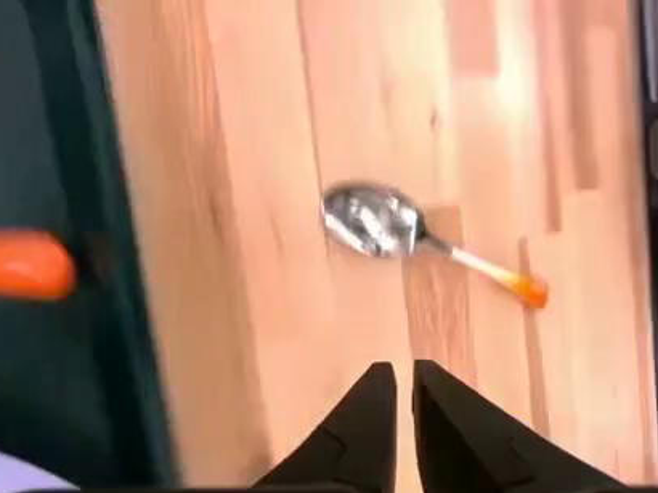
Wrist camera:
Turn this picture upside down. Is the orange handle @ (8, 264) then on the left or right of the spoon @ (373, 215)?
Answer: Right.
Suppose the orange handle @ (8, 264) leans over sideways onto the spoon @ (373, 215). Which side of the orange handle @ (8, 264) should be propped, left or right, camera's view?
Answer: Right.
